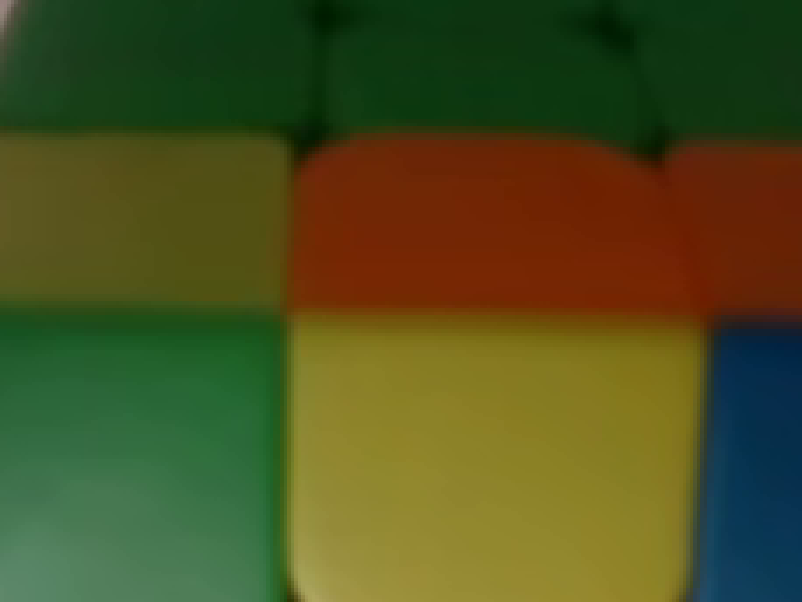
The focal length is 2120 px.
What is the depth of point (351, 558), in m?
0.105
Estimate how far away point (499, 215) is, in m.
0.110
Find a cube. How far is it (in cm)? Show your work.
Position in the image: (485, 411)
Edge pixels: (289, 483), (695, 493)
Apparent size = √((695 - 289)² + (493 - 483)²) = 406 px
Actual size ≈ 2.0 cm
Distance = focal length · actual size / apparent size = 2120 · 2.0 / 406 = 10.4 cm
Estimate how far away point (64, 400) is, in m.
0.103
